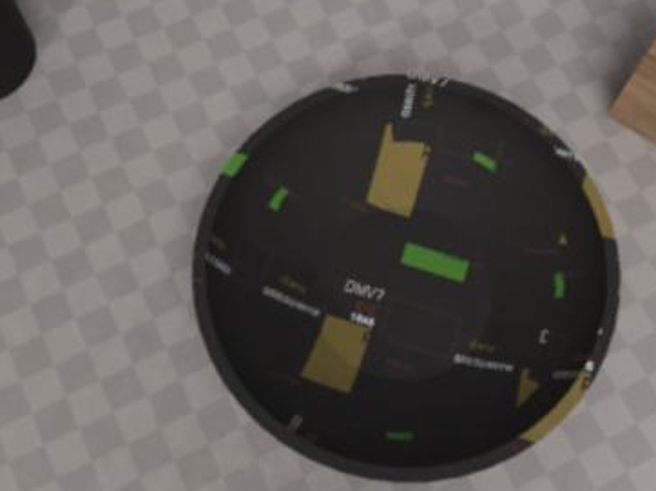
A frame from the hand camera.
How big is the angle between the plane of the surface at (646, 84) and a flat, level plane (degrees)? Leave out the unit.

90

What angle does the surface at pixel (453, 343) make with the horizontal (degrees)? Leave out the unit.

0

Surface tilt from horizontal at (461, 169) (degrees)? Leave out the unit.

40

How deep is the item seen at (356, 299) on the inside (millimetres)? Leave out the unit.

39

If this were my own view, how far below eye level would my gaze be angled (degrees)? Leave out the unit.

70

